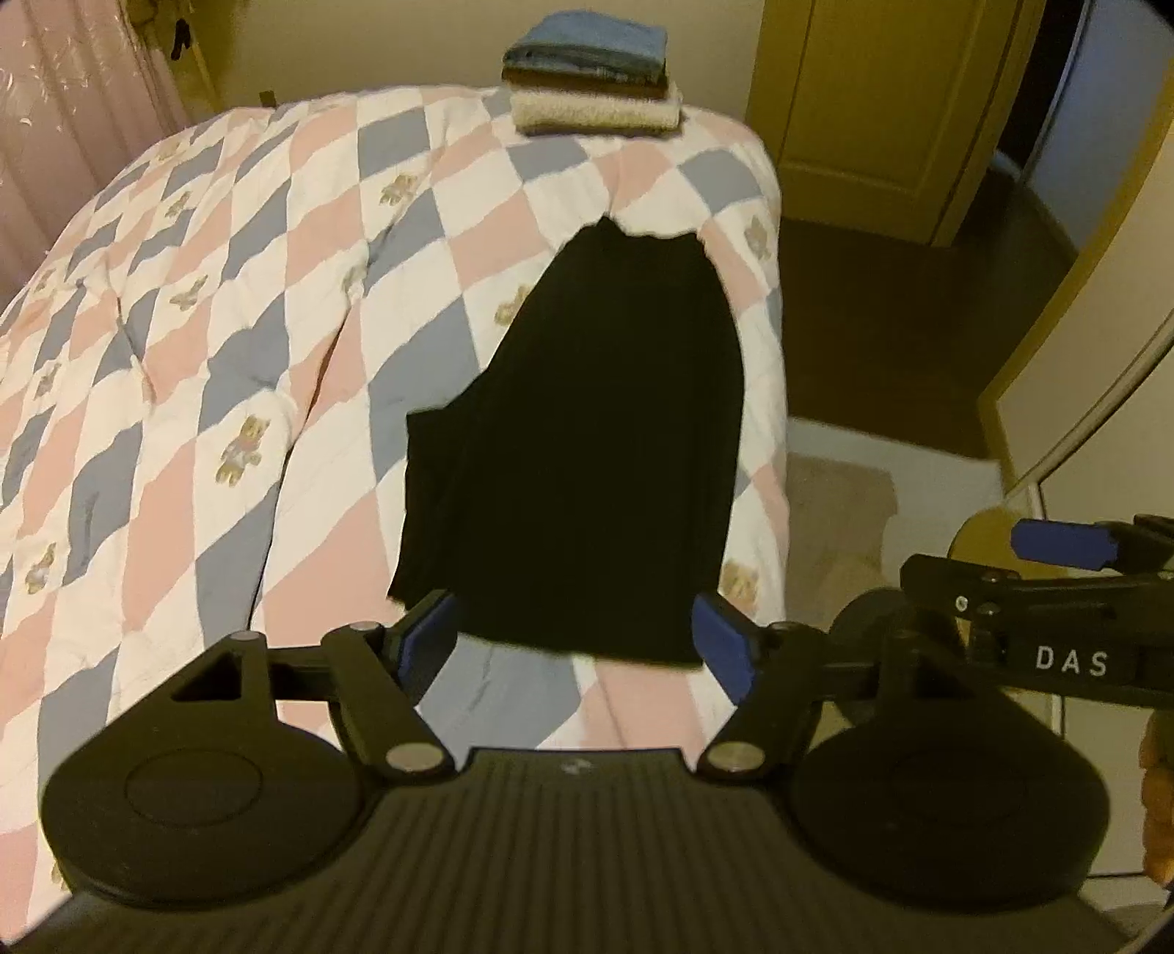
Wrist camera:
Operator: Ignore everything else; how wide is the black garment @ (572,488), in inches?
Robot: About 11.0 in
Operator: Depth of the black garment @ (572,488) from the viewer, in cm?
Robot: About 42.2 cm
